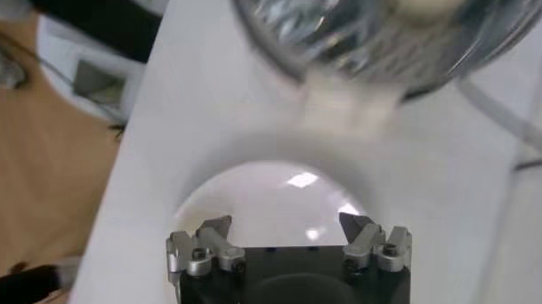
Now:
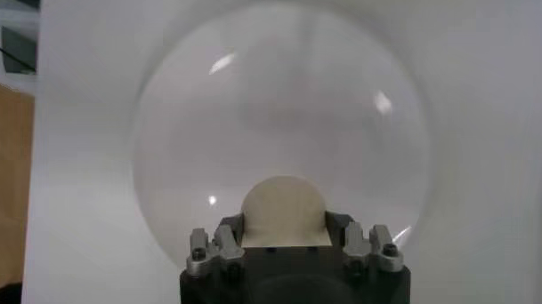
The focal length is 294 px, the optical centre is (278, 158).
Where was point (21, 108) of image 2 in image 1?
[73, 114]
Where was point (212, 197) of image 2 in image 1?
hidden
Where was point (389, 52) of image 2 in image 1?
[368, 205]
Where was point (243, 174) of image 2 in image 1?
hidden
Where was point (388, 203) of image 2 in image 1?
out of view
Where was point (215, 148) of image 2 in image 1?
hidden
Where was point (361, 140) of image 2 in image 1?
hidden
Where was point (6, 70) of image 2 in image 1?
[74, 92]
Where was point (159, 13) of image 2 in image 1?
[208, 141]
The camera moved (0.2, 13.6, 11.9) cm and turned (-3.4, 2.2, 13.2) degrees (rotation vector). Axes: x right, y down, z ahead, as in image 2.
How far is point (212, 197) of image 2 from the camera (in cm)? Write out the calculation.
In image 1: hidden, so can't triangulate
Depth ≈ 32.7 cm
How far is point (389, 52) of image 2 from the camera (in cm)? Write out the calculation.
In image 1: (368, 205)
Lens distortion: small
Without the rotation = (368, 205) rotated by (3.4, -2.2, -13.2) degrees = (362, 167)
Parallax in y = 167 - 52 = 115 px
Pixels from centre = 167 - 158 = 9 px
Depth = (focal length · move down - pixels from centre · move ahead) / parallax = (294 · 13.6 - 9 · 11.9) / 115 = (3998.4 - 107.1) / 115 = 3891.3 / 115 = 33.8 cm
